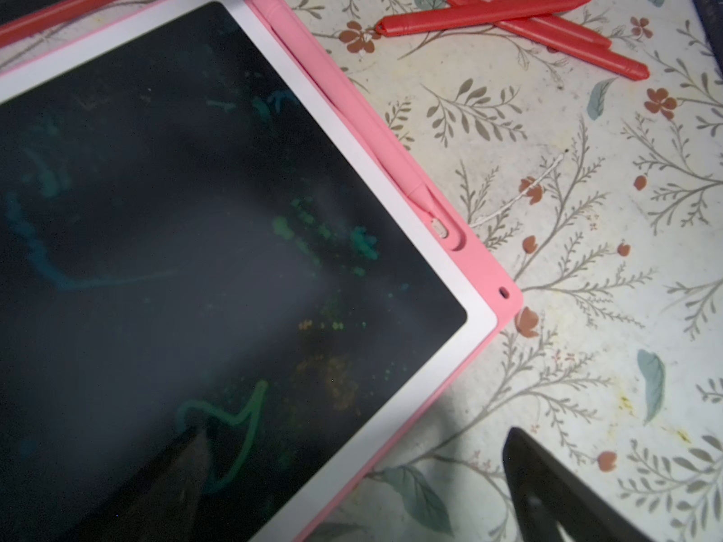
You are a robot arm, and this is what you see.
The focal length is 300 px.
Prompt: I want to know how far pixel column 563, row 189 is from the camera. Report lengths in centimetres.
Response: 14.4 centimetres

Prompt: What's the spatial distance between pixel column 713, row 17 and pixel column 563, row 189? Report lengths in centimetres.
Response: 15.3 centimetres

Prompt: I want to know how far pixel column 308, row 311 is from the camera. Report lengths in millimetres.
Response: 109 millimetres

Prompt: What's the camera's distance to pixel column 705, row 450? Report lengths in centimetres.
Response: 12.9 centimetres

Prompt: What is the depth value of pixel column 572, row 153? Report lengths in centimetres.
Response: 14.9 centimetres

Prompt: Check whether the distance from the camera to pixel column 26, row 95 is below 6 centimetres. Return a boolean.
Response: false

